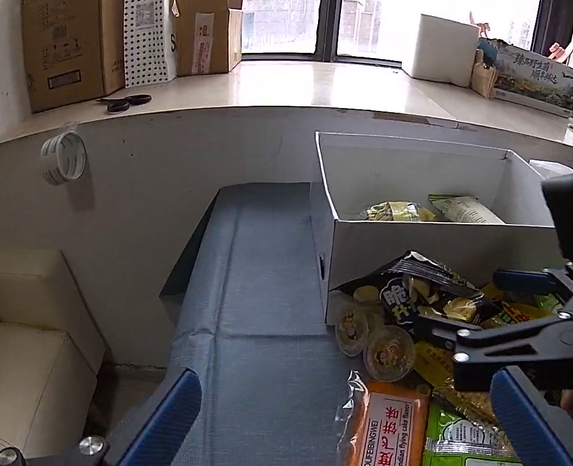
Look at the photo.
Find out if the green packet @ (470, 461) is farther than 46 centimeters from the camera No
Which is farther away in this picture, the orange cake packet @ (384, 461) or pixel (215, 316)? Probably pixel (215, 316).
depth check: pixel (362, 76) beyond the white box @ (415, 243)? Yes
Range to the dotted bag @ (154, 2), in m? 0.608 meters, roughly.
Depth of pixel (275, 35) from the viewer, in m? 0.941 meters, roughly.
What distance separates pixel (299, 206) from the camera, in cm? Roughly 51.0 centimeters.
